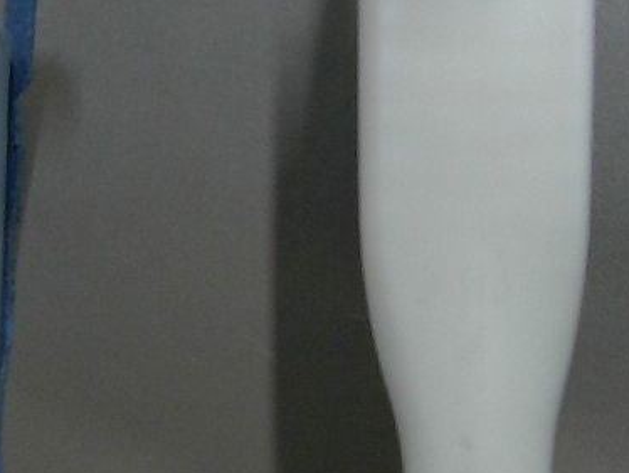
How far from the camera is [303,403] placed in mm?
219

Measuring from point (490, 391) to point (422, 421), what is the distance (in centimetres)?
1.5

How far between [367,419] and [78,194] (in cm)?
10.4

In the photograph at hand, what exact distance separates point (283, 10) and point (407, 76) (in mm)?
83

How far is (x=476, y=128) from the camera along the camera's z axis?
15.1 centimetres

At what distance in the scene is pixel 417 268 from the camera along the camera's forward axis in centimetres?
15.4

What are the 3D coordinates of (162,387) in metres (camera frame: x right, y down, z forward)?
(-0.042, 0.042, 0.225)

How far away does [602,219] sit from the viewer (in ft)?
0.69

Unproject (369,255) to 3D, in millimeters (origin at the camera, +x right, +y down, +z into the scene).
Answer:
(11, 4, 161)

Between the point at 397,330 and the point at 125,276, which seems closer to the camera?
the point at 397,330

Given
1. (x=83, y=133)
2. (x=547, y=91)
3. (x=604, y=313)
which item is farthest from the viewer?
(x=83, y=133)

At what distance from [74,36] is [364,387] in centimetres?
13.1

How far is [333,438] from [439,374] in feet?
0.24

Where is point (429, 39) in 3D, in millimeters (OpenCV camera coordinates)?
(23, -39, 152)

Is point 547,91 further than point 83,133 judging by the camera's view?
No

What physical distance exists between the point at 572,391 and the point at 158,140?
136 millimetres

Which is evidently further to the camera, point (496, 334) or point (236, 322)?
point (236, 322)

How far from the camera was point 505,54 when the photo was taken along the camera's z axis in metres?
0.15

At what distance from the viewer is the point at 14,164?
0.23m

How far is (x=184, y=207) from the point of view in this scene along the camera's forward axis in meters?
0.23

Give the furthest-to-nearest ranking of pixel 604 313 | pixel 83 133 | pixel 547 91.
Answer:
pixel 83 133
pixel 604 313
pixel 547 91

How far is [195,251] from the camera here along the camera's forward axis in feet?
0.74

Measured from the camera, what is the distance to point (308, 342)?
220 millimetres
